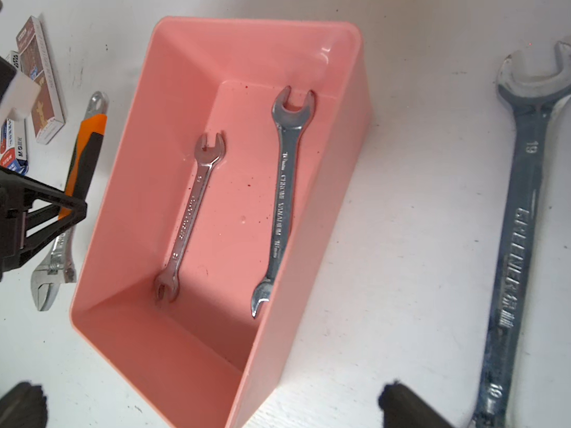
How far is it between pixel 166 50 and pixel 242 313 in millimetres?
205

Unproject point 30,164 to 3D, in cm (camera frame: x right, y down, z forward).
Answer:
(-36.1, -6.6, 42.8)

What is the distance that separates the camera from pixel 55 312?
37.5 centimetres

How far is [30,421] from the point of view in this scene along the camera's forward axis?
0.078m

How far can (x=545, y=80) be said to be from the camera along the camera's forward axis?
233 millimetres

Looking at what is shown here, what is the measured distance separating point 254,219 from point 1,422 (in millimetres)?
228

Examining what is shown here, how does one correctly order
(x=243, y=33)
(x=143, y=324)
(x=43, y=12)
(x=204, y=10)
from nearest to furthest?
(x=243, y=33), (x=143, y=324), (x=204, y=10), (x=43, y=12)

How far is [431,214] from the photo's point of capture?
0.818 ft

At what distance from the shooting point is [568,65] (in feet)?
0.757

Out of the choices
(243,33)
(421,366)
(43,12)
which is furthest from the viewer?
(43,12)

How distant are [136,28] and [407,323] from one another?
37.7cm

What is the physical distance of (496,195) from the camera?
0.239m

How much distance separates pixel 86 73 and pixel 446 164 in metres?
0.403

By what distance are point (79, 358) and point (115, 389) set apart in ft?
0.211

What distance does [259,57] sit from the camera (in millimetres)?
250

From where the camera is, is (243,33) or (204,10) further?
(204,10)

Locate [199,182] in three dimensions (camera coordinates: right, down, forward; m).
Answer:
(-0.079, -0.027, 0.311)

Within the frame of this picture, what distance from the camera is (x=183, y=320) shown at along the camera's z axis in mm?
305

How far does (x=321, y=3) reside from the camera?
0.290 metres

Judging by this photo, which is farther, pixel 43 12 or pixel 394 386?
pixel 43 12

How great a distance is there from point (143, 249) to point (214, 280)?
6.9cm

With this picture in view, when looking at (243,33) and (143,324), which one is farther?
(143,324)

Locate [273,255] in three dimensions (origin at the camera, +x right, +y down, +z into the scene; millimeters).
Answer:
(-12, 29, 279)
